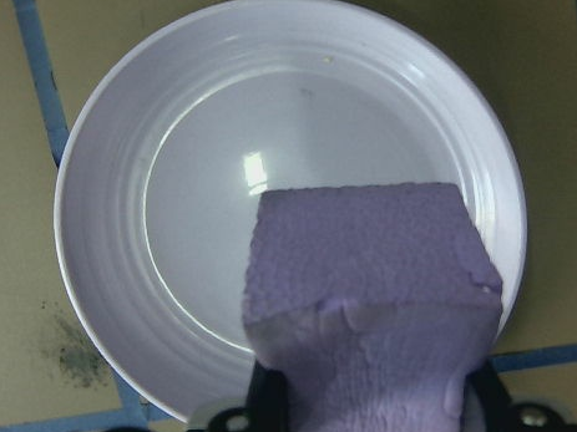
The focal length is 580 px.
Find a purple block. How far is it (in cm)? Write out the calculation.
Location: (371, 299)
Opposite edges: (244, 320), (497, 320)
Size in the image = 497 - 244 = 253 px
True size ≈ 5.7 cm
Depth = focal length * true size / size in the image = 580 * 5.7 / 253 = 13.1 cm
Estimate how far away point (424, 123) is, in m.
0.25
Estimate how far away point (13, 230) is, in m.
0.27
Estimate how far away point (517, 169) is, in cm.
23.4
